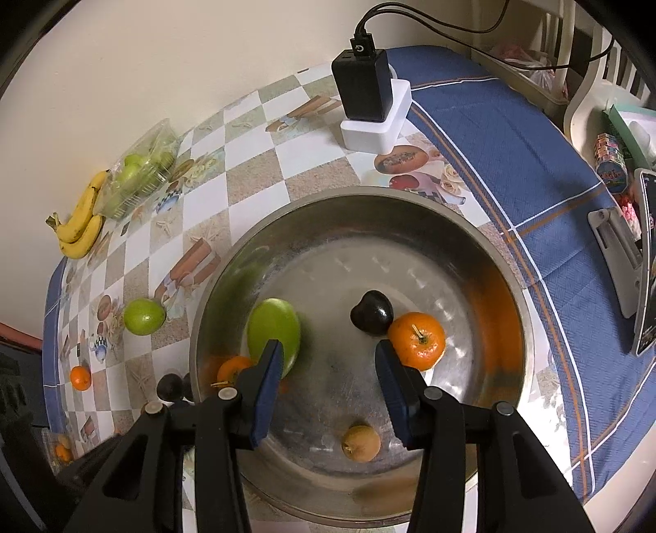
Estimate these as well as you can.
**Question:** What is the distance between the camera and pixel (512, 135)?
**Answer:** Roughly 185 millimeters.

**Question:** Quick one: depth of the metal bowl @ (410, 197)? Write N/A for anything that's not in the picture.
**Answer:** 158 millimeters or so.

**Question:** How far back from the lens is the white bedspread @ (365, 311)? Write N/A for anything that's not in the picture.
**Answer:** N/A

